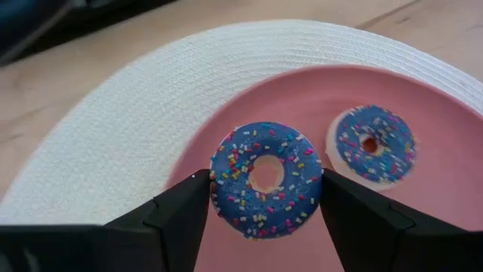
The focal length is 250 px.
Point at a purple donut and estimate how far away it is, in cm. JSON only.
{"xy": [266, 177], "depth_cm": 10.0}
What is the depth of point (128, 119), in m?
0.171
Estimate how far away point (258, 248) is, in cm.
12.8
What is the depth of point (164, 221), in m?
0.062
